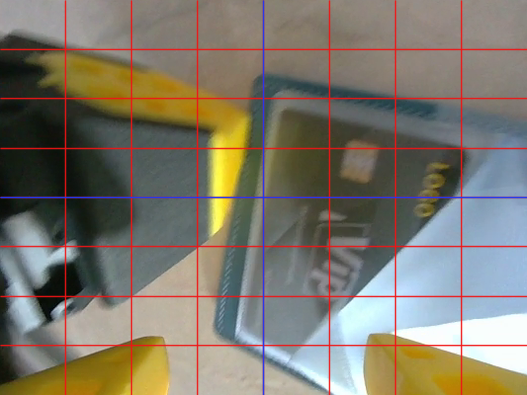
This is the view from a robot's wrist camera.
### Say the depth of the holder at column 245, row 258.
14.9 cm.

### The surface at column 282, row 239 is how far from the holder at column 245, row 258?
1.9 cm.

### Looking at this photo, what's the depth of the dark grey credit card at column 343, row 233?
12.9 cm.

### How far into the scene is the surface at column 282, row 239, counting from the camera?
14.0 cm.

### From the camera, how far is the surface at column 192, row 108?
11.0 cm.

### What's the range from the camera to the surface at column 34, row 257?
9.4 cm.

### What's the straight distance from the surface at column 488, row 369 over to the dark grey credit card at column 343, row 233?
6.3 cm.

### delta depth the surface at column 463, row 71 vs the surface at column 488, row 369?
3.4 cm.

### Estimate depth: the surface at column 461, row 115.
10.6 cm.

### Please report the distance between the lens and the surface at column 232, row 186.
11.8 cm.

